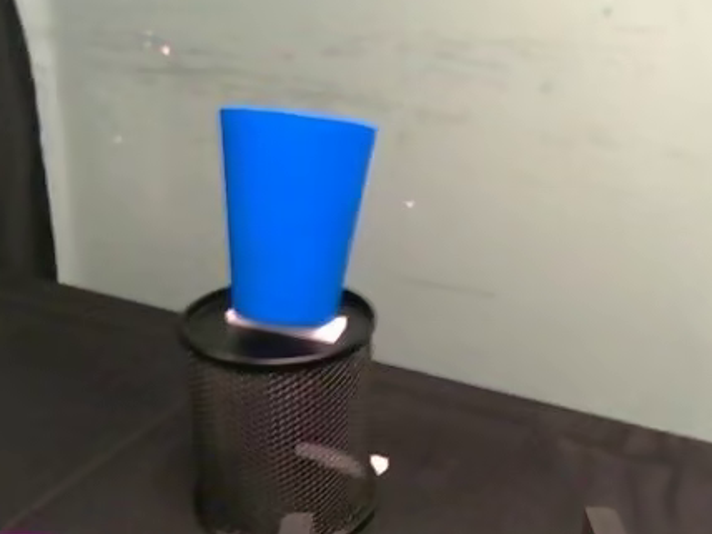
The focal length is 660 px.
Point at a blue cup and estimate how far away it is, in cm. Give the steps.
Pixel: (291, 218)
Edge pixels: (282, 326), (298, 112)
Apparent span = sqrt((298 - 282)**2 + (326 - 112)**2) = 215 px
Real span ~ 8.2 cm
Distance from the camera = focal length * real span / apparent span = 660 * 8.2 / 215 = 25.2 cm
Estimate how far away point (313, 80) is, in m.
0.721
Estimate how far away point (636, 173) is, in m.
0.635
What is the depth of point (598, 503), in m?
0.335
